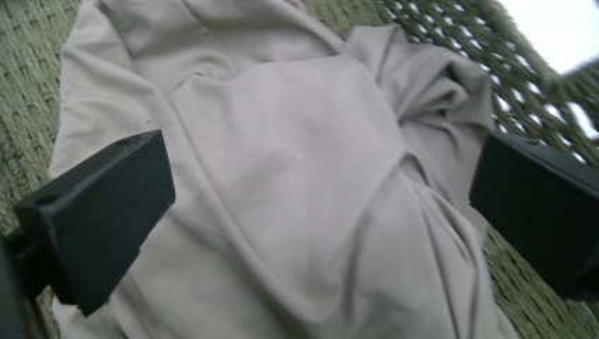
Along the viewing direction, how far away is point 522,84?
about 150 mm
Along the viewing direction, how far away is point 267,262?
about 128 mm
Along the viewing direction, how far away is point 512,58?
about 148 mm
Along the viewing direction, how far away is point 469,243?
about 134 mm
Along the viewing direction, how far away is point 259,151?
about 145 mm
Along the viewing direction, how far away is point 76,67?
about 158 mm
